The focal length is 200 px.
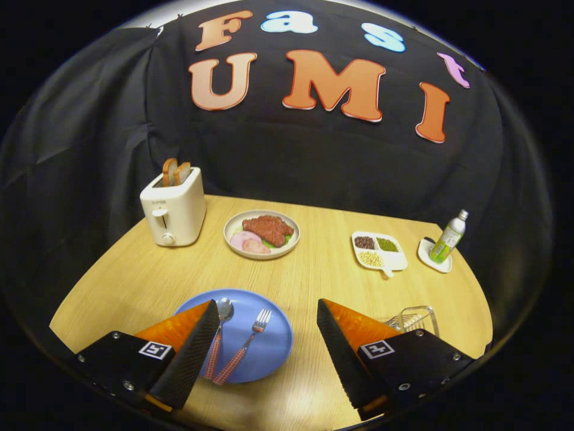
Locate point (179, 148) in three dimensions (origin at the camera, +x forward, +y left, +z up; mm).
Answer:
(748, 479, 360)

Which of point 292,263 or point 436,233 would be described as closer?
point 292,263

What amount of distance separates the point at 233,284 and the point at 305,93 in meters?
0.715

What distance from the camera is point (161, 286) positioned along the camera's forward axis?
327mm

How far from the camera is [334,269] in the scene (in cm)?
44.1

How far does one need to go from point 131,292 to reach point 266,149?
687mm

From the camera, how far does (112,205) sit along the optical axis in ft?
2.160

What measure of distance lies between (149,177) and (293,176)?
2.288 ft

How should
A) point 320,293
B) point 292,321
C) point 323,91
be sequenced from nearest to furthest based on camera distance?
point 292,321
point 320,293
point 323,91

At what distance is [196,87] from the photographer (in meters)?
0.575

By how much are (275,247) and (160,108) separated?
862mm

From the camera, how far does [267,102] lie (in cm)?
60.4

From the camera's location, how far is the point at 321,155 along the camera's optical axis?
2.277 feet

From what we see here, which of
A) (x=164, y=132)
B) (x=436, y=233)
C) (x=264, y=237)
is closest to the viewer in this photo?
(x=264, y=237)

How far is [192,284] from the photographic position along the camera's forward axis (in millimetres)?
351

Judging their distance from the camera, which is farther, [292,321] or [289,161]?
[289,161]

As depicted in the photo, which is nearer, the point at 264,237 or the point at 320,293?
the point at 320,293

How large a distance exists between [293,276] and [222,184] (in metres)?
0.600

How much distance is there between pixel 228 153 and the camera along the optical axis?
73.9cm

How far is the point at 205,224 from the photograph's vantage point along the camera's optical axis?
1.854 ft

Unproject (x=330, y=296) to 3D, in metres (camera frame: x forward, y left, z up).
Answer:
(0.364, -0.092, -0.189)

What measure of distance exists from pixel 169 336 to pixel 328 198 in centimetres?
76.5

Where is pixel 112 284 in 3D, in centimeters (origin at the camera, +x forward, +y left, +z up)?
(28.6, 39.6, -17.9)
